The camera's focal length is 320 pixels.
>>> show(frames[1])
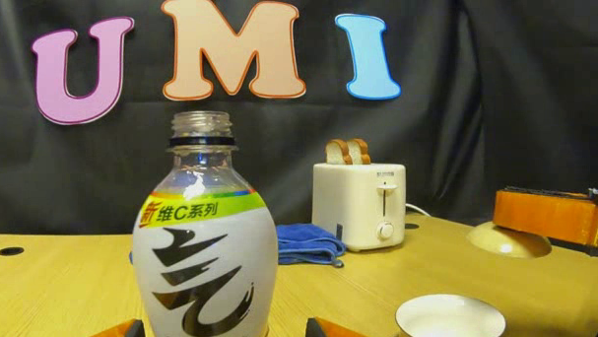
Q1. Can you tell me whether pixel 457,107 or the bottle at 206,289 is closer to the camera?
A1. the bottle at 206,289

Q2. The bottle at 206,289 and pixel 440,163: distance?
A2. 95.3 centimetres

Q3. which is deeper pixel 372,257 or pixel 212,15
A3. pixel 212,15

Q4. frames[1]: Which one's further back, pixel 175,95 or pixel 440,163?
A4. pixel 440,163

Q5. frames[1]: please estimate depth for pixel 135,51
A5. 62.6 centimetres

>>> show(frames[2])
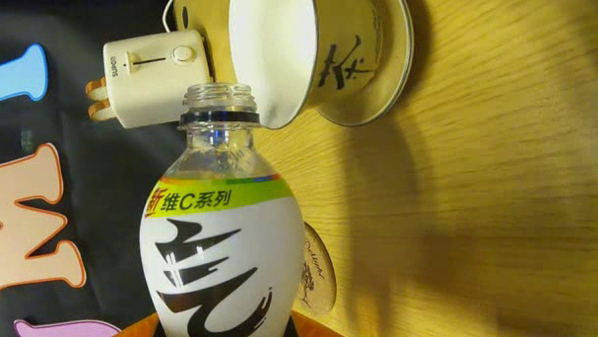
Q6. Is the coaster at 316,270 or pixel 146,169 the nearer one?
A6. the coaster at 316,270

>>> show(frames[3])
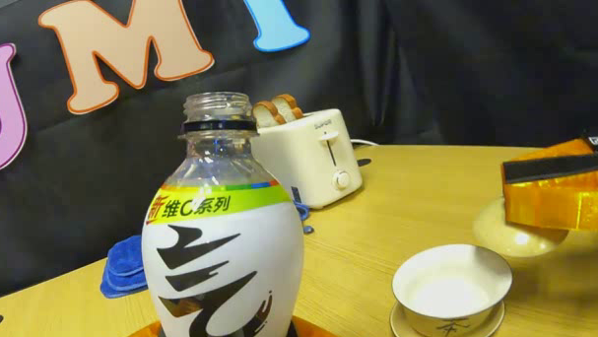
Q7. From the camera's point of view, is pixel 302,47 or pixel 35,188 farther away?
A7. pixel 302,47

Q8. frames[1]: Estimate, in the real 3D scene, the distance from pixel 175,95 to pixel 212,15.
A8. 25.5 centimetres

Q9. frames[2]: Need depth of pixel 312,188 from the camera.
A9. 25.0 centimetres

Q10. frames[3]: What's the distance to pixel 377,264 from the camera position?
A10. 34.0 centimetres

